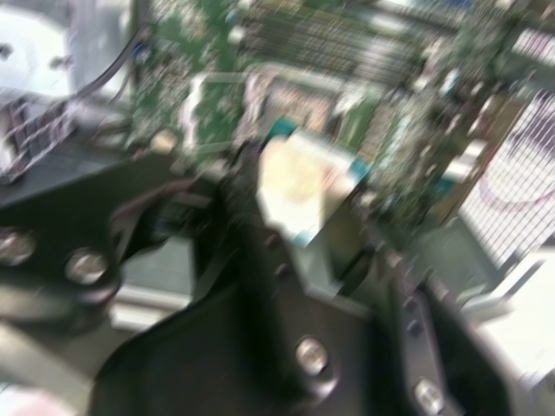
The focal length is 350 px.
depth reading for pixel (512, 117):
11 in
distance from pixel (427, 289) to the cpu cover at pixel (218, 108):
10 in
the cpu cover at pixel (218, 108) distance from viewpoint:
12 in
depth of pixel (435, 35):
10 in
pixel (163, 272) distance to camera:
10 in
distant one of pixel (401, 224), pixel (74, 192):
pixel (401, 224)
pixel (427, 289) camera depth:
4 in
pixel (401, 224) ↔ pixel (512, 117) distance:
6 in
